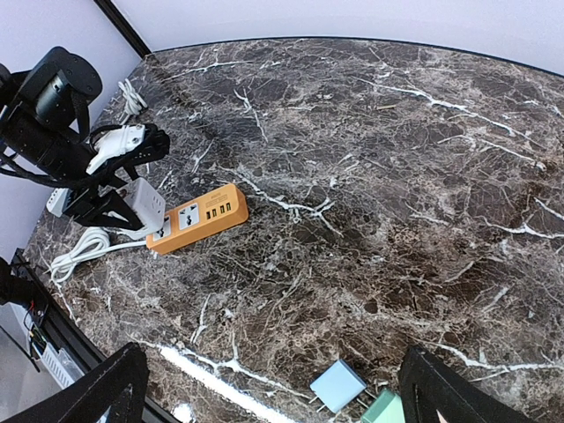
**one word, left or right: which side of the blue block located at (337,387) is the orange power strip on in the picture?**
Left

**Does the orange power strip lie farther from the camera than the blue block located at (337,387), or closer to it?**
Farther

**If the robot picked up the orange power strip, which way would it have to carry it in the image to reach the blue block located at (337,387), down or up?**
Down

